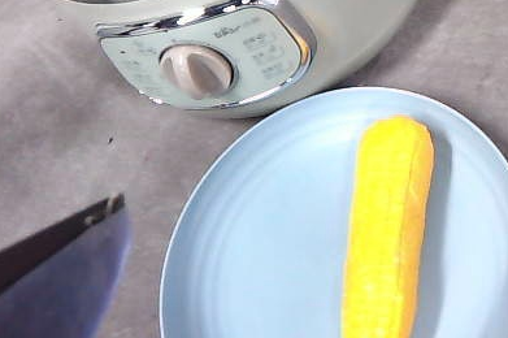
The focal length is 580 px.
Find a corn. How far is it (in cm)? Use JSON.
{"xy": [389, 243], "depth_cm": 27.8}
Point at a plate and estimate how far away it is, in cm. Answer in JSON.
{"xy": [235, 267], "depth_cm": 33.8}
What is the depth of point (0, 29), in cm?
58.3
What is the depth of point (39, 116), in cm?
48.6
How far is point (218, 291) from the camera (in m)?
0.331
